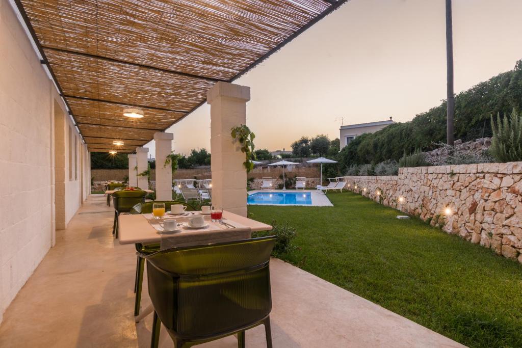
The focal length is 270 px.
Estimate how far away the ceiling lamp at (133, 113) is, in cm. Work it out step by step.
Endpoints: (123, 112), (143, 113)
True size ≈ 39.9 cm
Size in pixels = √((143 − 123)² + (113 − 112)²) = 20 px
Depth = focal length × true size ÷ size in pixels = 270 × 39.9 ÷ 20 = 538.6 cm
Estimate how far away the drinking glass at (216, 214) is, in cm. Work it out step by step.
Endpoints: (215, 206), (215, 221)
True size ≈ 12.1 cm
Size in pixels = 221 − 206 = 15 px
Depth = focal length × true size ÷ size in pixels = 270 × 12.1 ÷ 15 = 217.8 cm
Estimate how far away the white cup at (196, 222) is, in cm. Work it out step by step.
Endpoints: (188, 222), (204, 222)
True size ≈ 11.6 cm
Size in pixels = 204 − 188 = 16 px
Depth = focal length × true size ÷ size in pixels = 270 × 11.6 ÷ 16 = 195.8 cm
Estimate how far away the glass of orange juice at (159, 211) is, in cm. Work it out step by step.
Endpoints: (158, 202), (158, 218)
True size ≈ 13.6 cm
Size in pixels = 218 − 202 = 16 px
Depth = focal length × true size ÷ size in pixels = 270 × 13.6 ÷ 16 = 229.5 cm
